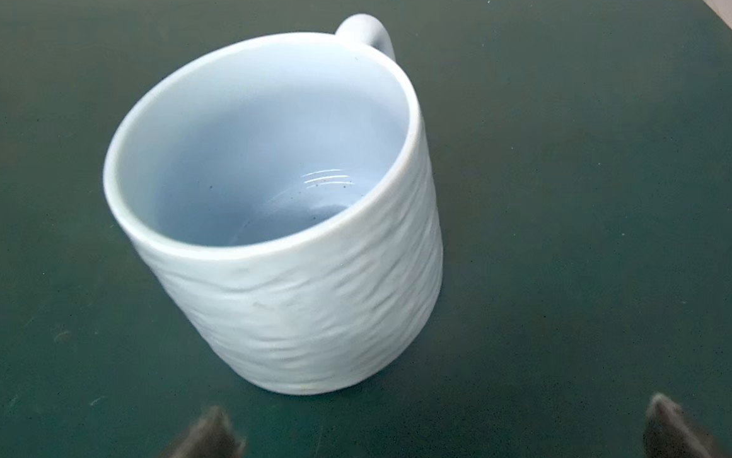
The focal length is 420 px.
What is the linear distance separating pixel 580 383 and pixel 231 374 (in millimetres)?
142

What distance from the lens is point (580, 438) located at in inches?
6.11

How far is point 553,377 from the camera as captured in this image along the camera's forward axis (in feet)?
0.55

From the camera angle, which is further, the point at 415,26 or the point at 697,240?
the point at 415,26

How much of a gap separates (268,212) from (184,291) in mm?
71

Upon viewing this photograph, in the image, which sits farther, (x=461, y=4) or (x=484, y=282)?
(x=461, y=4)

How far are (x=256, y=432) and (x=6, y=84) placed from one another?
0.30m

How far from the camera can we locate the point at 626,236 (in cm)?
19.8

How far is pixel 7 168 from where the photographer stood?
10.71 inches

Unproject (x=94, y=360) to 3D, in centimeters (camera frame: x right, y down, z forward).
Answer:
(-11.0, 5.0, 19.8)

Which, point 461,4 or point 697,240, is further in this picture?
point 461,4

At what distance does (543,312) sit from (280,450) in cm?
11.7

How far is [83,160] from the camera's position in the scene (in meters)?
0.27

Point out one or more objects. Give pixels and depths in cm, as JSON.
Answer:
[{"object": "mug", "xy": [327, 306], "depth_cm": 13.8}]

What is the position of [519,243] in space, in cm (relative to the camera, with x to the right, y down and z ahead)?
(7.7, 0.7, 20.3)

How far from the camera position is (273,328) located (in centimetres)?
14.4

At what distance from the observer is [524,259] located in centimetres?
19.7

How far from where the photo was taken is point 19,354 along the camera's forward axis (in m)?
0.20
